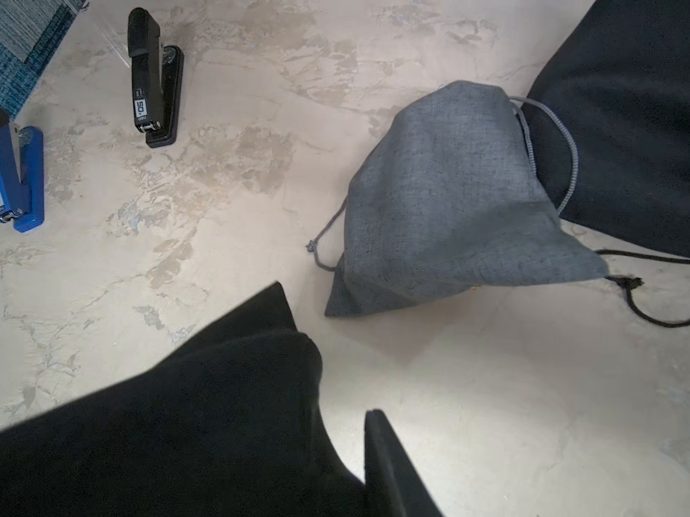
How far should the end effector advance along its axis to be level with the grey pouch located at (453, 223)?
15.5 cm
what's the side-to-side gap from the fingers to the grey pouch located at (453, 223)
9.3 cm right
